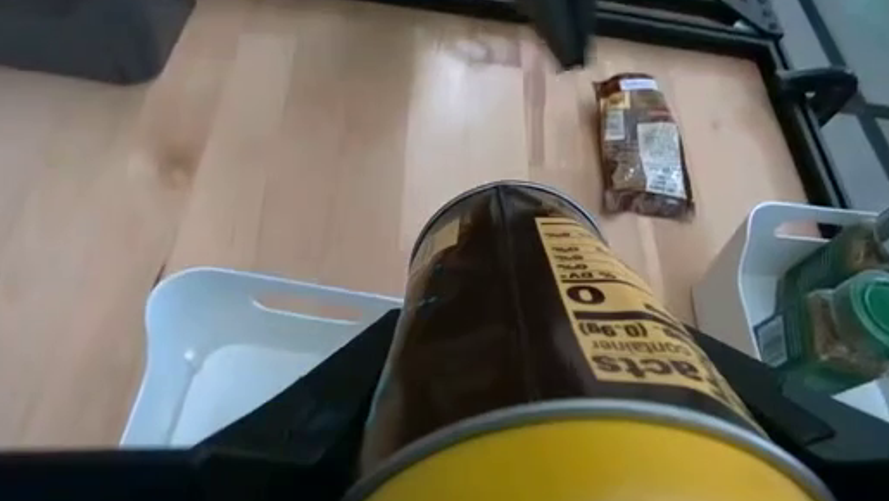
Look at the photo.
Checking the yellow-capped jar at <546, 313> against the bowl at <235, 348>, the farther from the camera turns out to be the bowl.
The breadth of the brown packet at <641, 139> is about 6.4 cm.
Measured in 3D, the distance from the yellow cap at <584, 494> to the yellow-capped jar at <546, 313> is 2.5 cm.
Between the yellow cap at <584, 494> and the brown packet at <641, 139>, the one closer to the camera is the yellow cap.
